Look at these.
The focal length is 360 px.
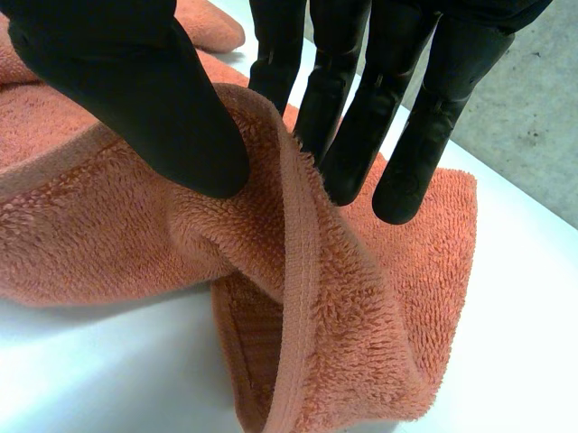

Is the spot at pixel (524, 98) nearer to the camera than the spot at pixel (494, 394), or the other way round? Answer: In the comparison between the spot at pixel (494, 394) and the spot at pixel (524, 98), the closer to the camera is the spot at pixel (494, 394).
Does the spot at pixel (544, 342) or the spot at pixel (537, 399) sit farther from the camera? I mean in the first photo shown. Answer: Comparing how far the spot at pixel (544, 342) and the spot at pixel (537, 399) are from the camera, the farther is the spot at pixel (544, 342).
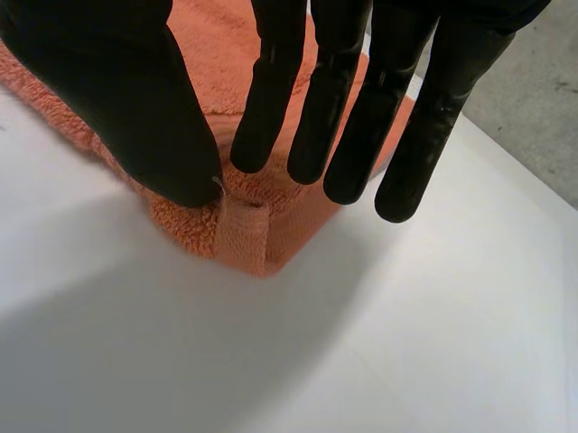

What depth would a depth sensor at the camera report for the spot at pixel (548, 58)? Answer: From the look of it, the spot at pixel (548, 58) is 48.5 cm from the camera.
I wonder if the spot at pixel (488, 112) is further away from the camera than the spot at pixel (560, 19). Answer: Yes.
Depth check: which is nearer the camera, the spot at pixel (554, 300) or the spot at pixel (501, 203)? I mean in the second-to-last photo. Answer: Depth-wise, of the spot at pixel (554, 300) and the spot at pixel (501, 203), the nearer is the spot at pixel (554, 300).
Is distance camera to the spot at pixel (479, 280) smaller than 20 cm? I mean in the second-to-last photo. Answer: No.
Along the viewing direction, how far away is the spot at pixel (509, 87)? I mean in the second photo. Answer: The picture puts the spot at pixel (509, 87) at a depth of 52.0 cm.
